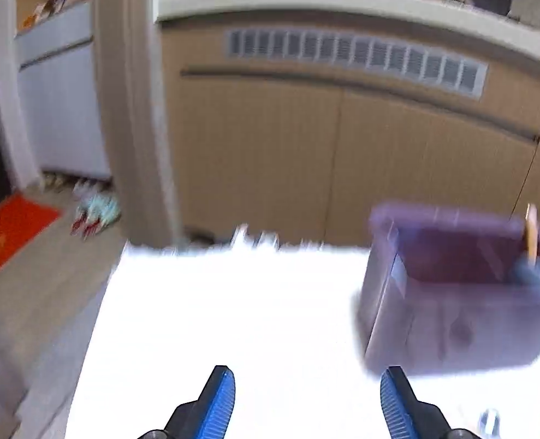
Point [268, 99] sits 789 mm from the camera.
The white counter near [256, 308] sits 294 mm from the camera.
Point [278, 220] sits 966 mm from the camera.
Point [520, 143] sits 560 mm from the camera.
Point [89, 99] sits 1274 mm from the camera.
Point [310, 258] sits 352 mm from the camera.
